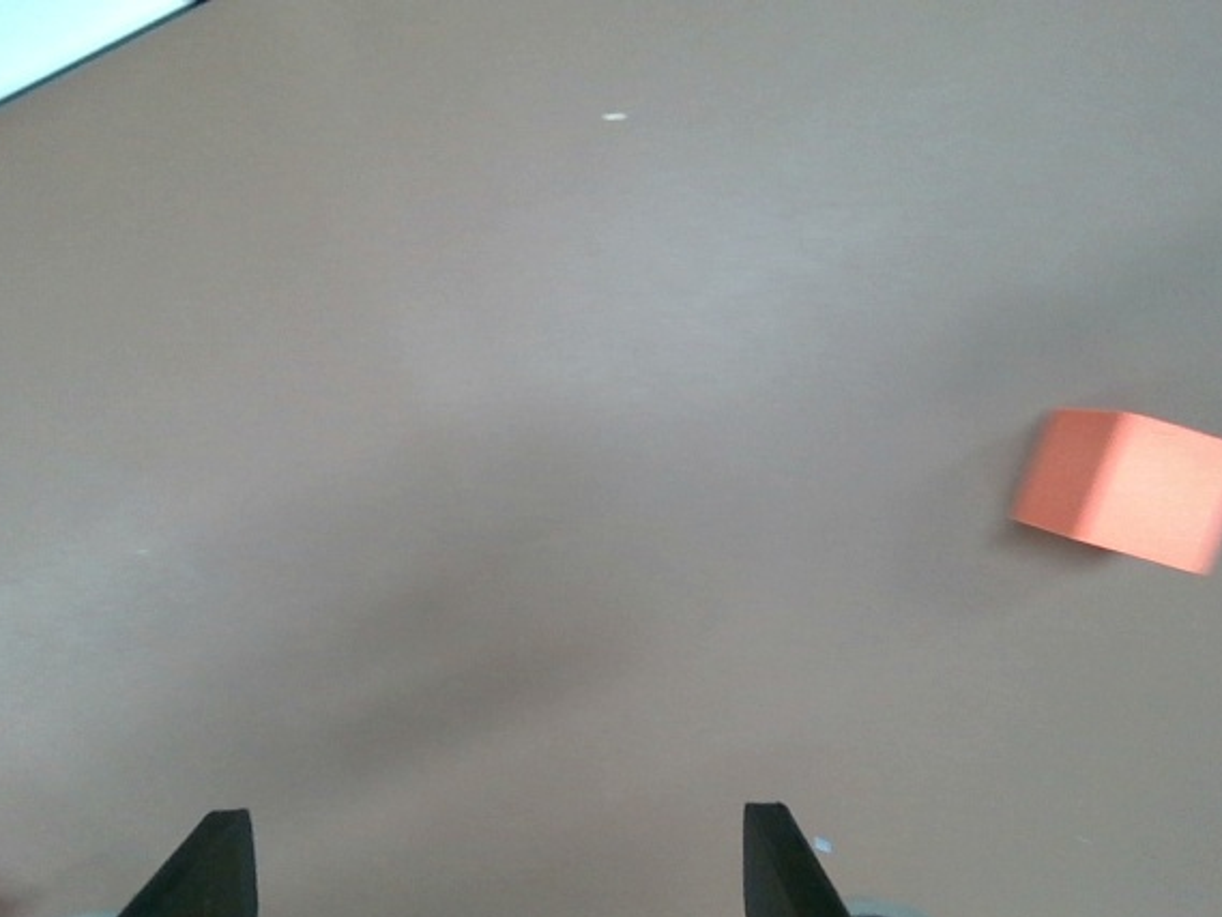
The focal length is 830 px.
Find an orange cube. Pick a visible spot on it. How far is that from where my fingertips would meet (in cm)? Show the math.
Where the fingertips would meet: pixel (500, 821), depth ≈ 16.4 cm
Orange cube: pixel (1119, 482), depth ≈ 37.3 cm
Ahead = object depth - fingertip depth = 37.3 - 16.4 = 20.9 cm
Right of the fingertips ≈ 26.7 cm
Down from the fingertips ≈ -7.6 cm
Total distance = √(ahead² + right² + down²) = √(20.9² + 26.7² + (-7.6)²) = 34.7 cm
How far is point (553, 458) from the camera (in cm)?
43.7
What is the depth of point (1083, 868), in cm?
46.5
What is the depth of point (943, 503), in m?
0.435
